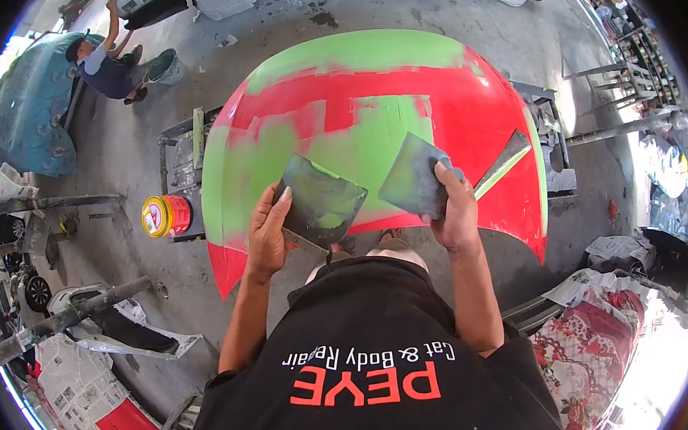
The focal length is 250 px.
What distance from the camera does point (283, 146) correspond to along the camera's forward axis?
67.2 centimetres

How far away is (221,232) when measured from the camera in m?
0.761

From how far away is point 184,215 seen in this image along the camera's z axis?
0.765 metres

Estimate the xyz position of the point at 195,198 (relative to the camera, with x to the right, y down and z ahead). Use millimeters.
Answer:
(-576, -72, 831)

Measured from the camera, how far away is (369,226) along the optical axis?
607mm

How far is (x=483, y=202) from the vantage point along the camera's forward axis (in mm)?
1158

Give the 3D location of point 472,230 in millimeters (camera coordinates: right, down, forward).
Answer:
(185, 21, 318)

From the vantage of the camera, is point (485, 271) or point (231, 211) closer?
point (485, 271)

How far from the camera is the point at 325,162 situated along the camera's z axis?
26.16 inches

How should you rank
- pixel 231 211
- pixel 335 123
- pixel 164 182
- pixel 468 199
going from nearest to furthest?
1. pixel 468 199
2. pixel 335 123
3. pixel 231 211
4. pixel 164 182

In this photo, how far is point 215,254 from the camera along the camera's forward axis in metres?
0.795

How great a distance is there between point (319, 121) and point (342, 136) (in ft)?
0.259

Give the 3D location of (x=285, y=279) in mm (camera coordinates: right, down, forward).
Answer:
(-372, 406, 1485)

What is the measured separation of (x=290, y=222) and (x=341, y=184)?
0.303ft

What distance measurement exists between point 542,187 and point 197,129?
1.343m

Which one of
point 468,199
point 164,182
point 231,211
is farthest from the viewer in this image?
point 164,182

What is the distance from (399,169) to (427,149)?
1.95 inches

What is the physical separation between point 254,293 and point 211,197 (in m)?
0.546

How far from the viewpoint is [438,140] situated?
63.1 cm

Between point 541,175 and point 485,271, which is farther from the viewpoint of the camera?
point 541,175

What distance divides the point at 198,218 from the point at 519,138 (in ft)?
4.011

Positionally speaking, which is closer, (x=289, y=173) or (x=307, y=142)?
(x=289, y=173)

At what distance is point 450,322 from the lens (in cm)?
37.2
